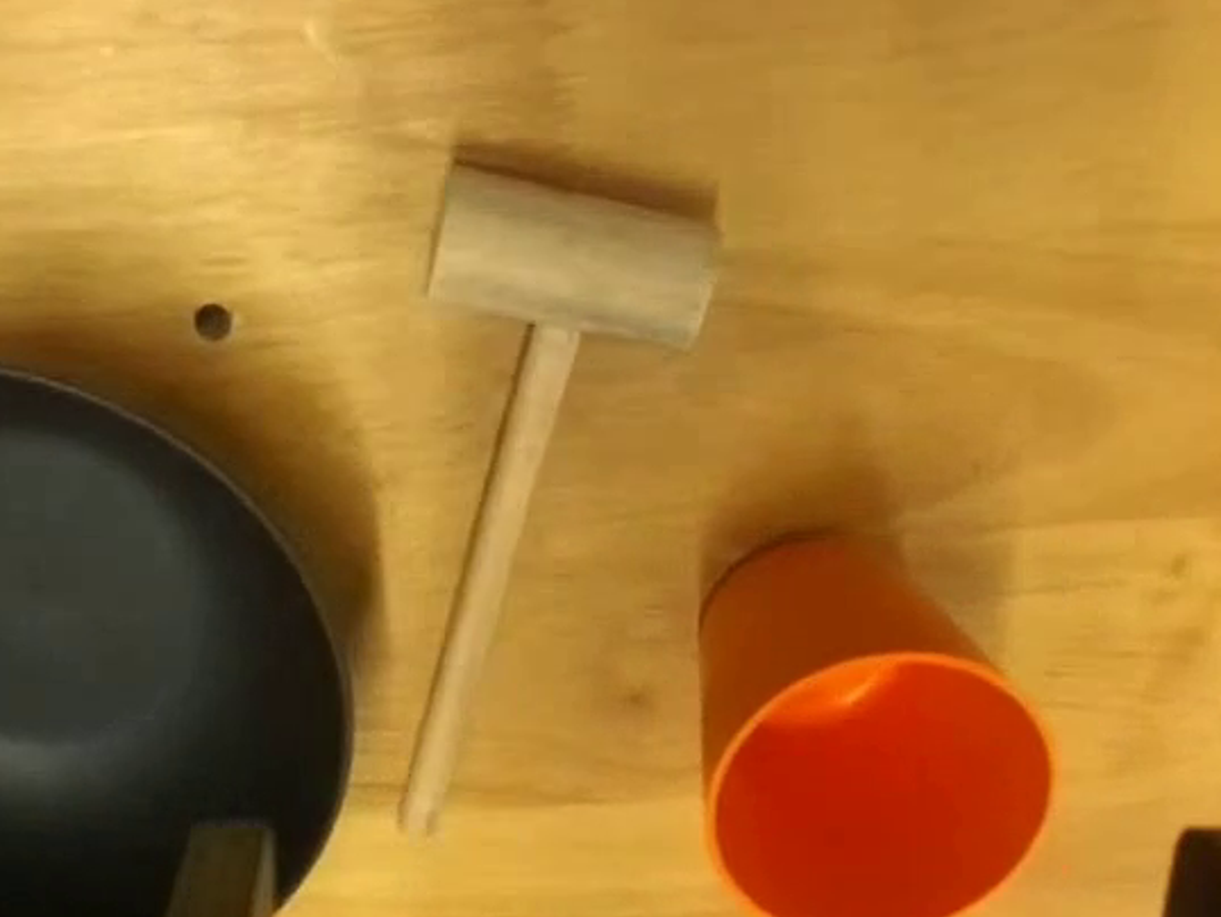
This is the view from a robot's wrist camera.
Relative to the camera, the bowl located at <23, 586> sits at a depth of 44.0 centimeters.
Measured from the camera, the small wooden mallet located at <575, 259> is 37.4 centimeters away.
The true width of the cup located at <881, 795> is 10.1 centimeters.
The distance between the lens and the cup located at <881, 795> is 42.6 centimeters.
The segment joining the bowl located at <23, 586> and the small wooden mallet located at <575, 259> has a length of 16.9 centimeters.
